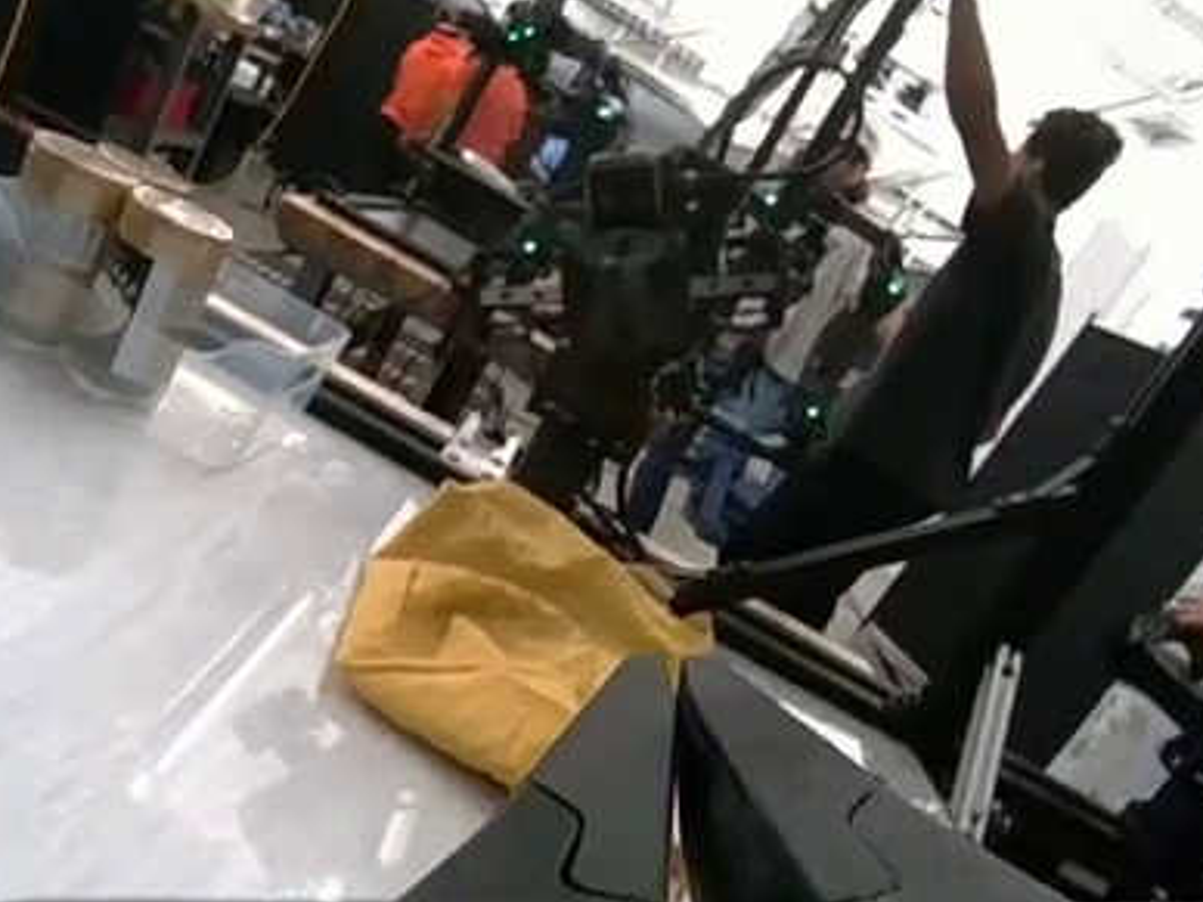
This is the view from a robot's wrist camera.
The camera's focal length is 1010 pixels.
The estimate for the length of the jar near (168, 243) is 4.8 inches.
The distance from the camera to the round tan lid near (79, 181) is 21.3 inches.
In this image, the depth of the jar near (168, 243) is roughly 21.5 inches.
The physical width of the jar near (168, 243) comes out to 2.3 inches.
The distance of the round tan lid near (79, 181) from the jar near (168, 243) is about 2.3 inches.
